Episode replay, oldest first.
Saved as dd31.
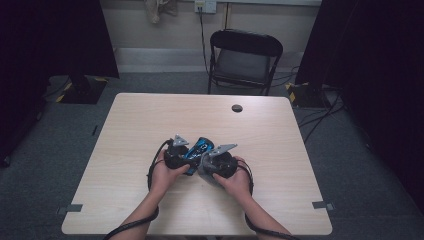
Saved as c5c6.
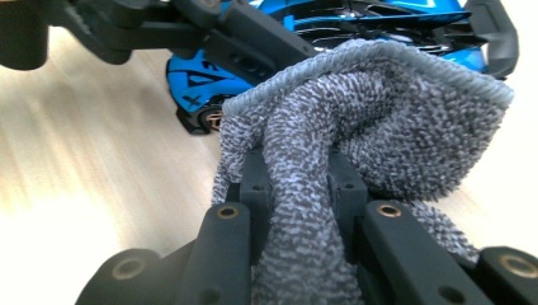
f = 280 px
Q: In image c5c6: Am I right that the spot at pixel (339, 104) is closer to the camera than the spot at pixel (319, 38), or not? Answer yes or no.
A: Yes.
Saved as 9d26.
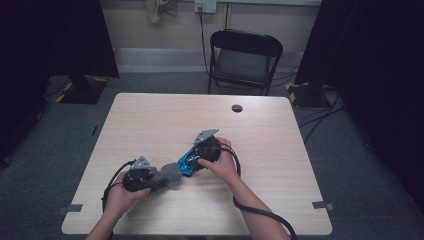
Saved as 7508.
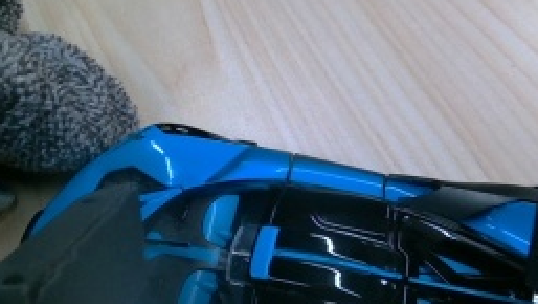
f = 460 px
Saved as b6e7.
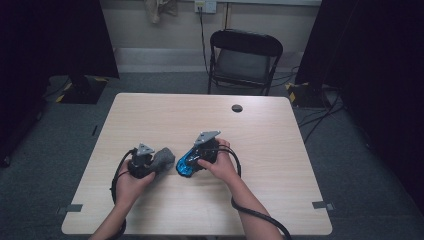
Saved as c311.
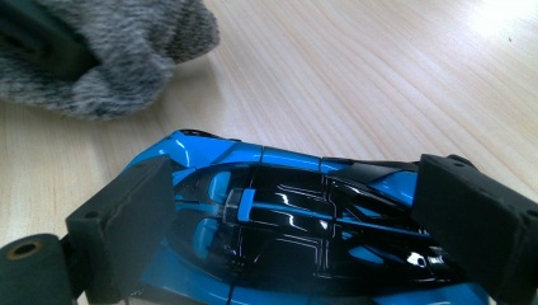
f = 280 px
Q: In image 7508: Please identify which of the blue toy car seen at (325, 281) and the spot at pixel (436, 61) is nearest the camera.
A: That would be the blue toy car seen at (325, 281).
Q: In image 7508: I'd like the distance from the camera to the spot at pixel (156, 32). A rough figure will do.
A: The spot at pixel (156, 32) sits about 18 centimetres away.
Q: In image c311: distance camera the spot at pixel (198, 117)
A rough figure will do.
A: The spot at pixel (198, 117) sits about 16 centimetres away.
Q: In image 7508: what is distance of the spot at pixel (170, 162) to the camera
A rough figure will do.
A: The camera is 11 centimetres from the spot at pixel (170, 162).
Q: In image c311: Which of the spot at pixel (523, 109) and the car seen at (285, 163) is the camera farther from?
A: Looks like the spot at pixel (523, 109).
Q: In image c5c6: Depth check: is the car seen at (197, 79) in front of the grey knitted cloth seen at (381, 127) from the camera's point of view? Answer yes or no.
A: No.
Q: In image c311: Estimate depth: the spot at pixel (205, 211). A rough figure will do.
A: Its depth is about 9 centimetres.
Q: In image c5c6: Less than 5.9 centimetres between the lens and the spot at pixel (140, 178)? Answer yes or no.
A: No.
